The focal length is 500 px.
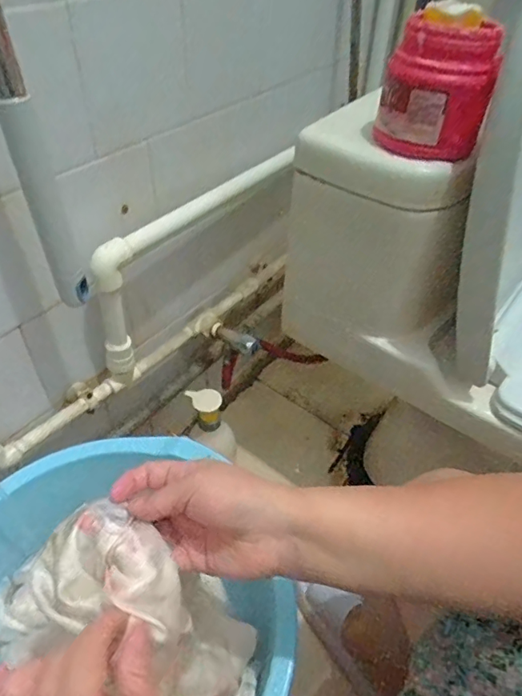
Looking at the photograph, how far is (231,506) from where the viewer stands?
317mm

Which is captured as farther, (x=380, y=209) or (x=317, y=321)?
(x=317, y=321)

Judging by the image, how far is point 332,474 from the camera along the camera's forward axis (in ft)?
3.15

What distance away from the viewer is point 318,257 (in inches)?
24.24

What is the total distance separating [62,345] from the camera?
0.64 meters

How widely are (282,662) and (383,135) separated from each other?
49.4 centimetres

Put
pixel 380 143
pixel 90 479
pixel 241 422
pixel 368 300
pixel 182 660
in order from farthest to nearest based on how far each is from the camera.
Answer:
pixel 241 422, pixel 368 300, pixel 90 479, pixel 380 143, pixel 182 660

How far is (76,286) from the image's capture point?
51.3cm

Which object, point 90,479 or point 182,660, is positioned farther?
point 90,479

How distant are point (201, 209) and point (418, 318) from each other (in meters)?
0.32

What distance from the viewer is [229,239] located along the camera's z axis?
0.90 m

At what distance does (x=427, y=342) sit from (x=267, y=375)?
0.54m

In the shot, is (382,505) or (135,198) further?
(135,198)

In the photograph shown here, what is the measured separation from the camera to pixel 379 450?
925 millimetres

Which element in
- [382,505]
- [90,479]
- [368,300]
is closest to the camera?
[382,505]

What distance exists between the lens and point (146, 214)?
647 mm

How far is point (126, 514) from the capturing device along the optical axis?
0.34 m

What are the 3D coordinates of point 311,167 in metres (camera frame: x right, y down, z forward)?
(0.054, -0.195, 0.537)

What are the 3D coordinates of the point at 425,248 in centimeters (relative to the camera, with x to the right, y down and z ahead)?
(17.6, -10.7, 53.2)

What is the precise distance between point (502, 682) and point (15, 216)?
581 millimetres

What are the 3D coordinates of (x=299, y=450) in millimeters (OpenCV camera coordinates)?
(78, 209, 1021)

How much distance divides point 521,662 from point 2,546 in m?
0.48

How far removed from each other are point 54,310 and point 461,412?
50.2 cm
